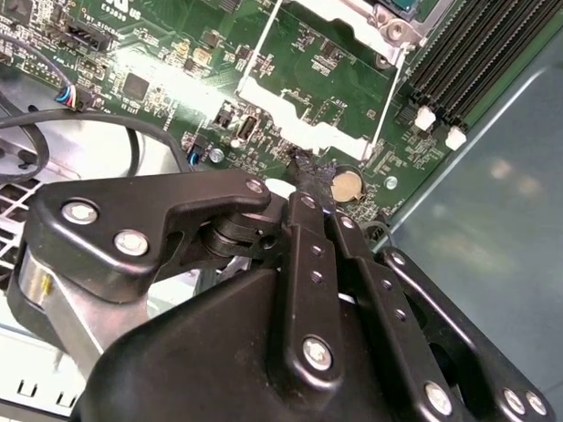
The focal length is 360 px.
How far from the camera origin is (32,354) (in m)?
0.163

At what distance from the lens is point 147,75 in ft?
0.580

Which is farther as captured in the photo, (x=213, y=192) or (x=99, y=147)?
(x=99, y=147)

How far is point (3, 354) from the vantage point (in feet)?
0.533

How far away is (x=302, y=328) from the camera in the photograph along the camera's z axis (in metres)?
0.066

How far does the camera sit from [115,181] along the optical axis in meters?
0.083

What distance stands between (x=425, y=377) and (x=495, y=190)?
0.125 m

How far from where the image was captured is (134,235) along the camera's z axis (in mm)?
72

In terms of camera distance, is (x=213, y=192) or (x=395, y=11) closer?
(x=213, y=192)

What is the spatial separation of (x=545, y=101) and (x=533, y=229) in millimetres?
64

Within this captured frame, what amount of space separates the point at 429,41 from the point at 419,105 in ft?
0.096

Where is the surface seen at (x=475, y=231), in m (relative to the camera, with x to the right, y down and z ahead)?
(0.087, 0.009, 0.163)

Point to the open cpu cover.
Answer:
[292, 115]

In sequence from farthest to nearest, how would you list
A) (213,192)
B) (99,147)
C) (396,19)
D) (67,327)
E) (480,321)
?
1. (99,147)
2. (396,19)
3. (480,321)
4. (213,192)
5. (67,327)

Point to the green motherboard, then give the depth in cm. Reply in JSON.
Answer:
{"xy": [161, 76], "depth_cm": 17.7}

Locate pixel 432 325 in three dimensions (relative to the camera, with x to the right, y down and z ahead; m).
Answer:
(0.044, 0.033, 0.106)

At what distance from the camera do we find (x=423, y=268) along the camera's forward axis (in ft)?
0.599

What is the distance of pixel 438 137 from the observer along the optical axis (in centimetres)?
17.8
